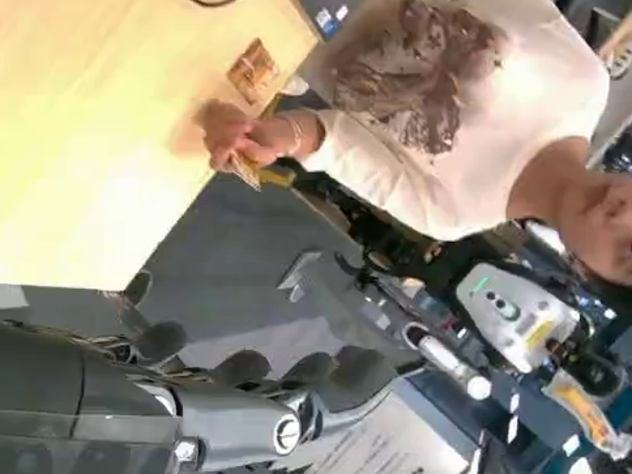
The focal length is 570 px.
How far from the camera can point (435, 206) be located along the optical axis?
39.39 inches

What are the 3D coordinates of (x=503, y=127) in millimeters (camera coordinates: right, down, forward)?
(295, -175, 927)

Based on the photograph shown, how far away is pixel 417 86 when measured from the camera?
3.125 feet

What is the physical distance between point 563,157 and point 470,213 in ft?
0.55

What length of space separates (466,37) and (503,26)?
5.4 cm

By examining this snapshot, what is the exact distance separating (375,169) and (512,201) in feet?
0.75

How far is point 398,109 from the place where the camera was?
38.28 inches

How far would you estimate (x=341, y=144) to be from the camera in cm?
95.2

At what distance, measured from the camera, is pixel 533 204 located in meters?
0.94

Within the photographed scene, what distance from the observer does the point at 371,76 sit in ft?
3.24

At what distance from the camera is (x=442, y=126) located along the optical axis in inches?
37.49

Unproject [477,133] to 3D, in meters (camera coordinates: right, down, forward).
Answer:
(0.258, -0.168, 0.942)

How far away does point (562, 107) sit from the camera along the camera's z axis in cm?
90.5

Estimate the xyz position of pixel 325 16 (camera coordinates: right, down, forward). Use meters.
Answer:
(0.011, -0.260, 0.662)

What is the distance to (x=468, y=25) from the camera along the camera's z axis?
90.2cm

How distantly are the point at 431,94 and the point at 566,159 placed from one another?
230mm
